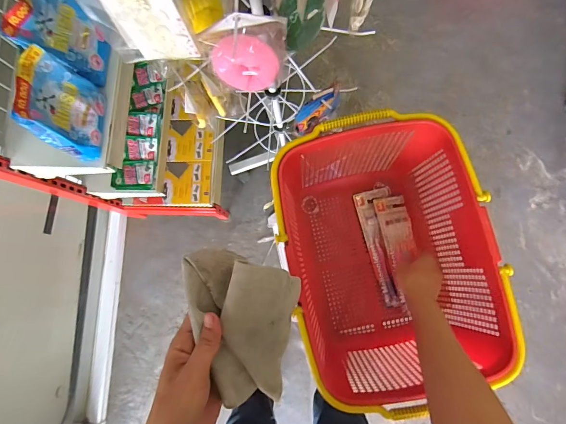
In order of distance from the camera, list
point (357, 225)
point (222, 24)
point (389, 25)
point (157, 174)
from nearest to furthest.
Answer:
point (222, 24)
point (357, 225)
point (157, 174)
point (389, 25)

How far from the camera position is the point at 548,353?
4.152 ft

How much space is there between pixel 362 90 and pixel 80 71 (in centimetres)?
111.2

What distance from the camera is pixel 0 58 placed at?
725mm

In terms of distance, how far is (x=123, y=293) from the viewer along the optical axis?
4.440 ft

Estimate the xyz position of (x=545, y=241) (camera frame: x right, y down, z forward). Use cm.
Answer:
(96.3, 10.9, 131.8)

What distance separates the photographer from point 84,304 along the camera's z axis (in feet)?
4.241

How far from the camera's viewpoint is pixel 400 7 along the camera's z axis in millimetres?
1404

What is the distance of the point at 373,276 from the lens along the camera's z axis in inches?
27.81

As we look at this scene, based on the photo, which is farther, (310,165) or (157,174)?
(310,165)

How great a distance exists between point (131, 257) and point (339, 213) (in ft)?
3.264

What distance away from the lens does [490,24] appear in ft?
5.117

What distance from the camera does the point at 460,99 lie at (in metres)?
1.447

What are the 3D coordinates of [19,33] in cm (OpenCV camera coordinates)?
(-47.0, -31.9, 60.2)

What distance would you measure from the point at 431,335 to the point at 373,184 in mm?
353

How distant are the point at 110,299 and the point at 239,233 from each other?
565 millimetres

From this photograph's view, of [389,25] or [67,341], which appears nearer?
[67,341]

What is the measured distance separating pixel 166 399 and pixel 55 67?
600 millimetres

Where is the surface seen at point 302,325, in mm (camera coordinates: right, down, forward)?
(27, 161, 491)

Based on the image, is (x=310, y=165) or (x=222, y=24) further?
(x=310, y=165)

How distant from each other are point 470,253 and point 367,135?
0.242 m

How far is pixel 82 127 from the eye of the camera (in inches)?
25.70

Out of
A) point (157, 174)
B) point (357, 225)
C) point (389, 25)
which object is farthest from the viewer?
point (389, 25)
